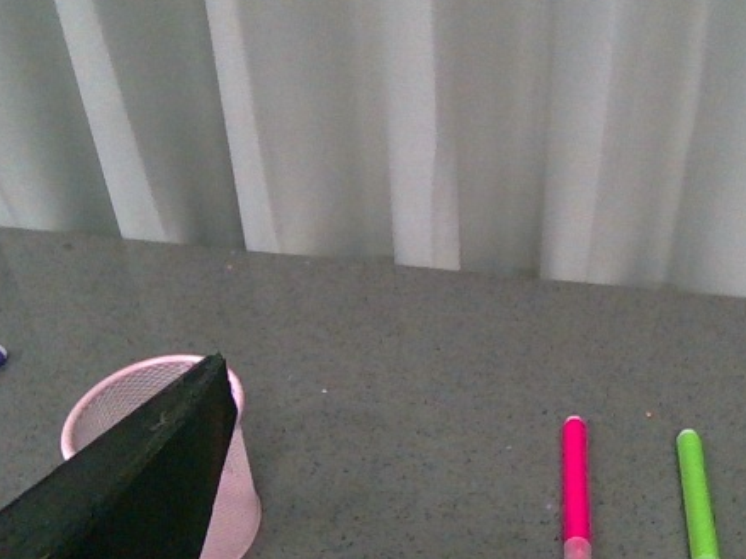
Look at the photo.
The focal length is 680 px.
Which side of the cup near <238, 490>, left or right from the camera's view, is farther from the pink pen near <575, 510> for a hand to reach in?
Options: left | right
left

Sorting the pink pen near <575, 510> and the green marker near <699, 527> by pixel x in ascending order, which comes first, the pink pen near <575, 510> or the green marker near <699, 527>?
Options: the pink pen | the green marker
the pink pen

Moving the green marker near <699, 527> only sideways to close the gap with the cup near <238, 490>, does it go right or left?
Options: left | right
left

